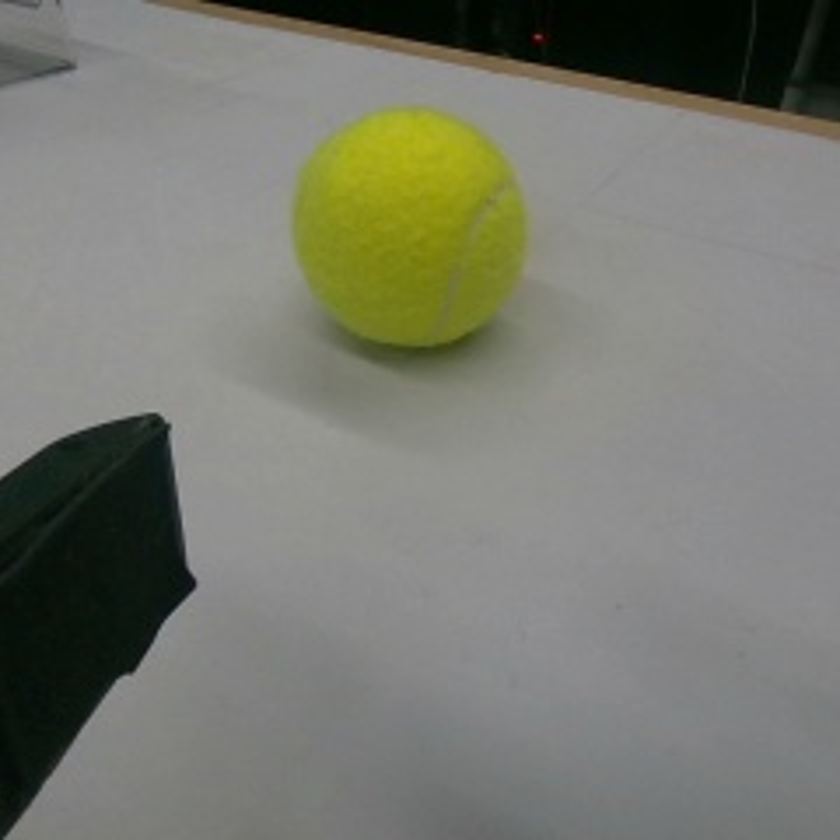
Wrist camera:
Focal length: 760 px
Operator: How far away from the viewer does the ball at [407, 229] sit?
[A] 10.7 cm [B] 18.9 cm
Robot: B
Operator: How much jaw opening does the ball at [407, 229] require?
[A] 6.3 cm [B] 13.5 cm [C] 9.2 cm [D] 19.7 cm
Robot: A
